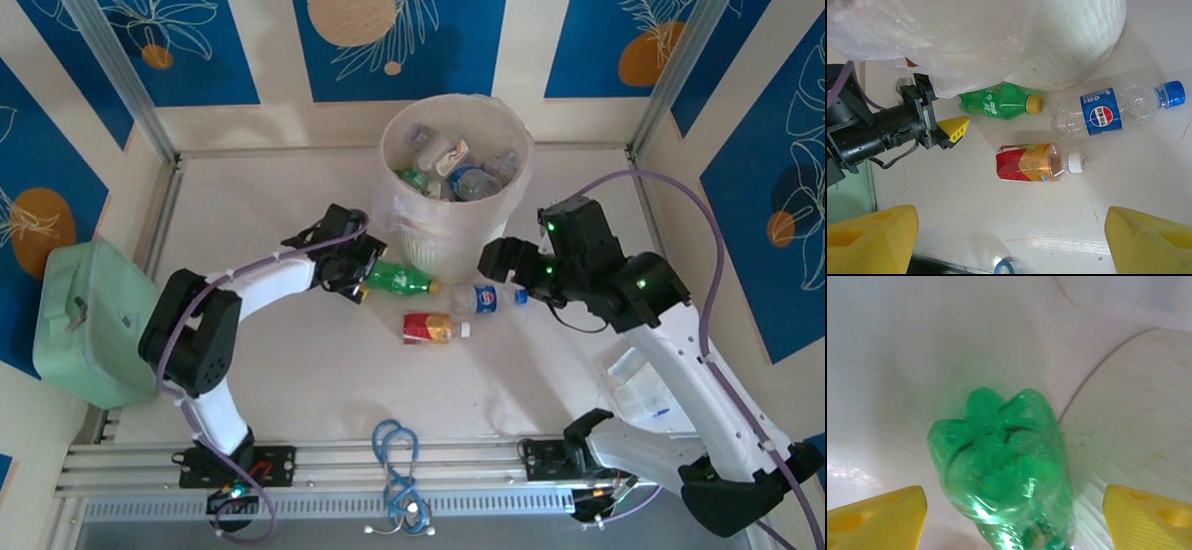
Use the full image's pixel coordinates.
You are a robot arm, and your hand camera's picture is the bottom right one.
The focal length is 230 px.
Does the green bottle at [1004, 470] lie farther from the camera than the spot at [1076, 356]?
no
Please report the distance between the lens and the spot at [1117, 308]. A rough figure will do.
15cm
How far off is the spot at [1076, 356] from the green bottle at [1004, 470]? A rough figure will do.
10cm
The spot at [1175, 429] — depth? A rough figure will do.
12cm
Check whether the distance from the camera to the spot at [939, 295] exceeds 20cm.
no
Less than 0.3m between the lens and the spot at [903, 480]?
yes
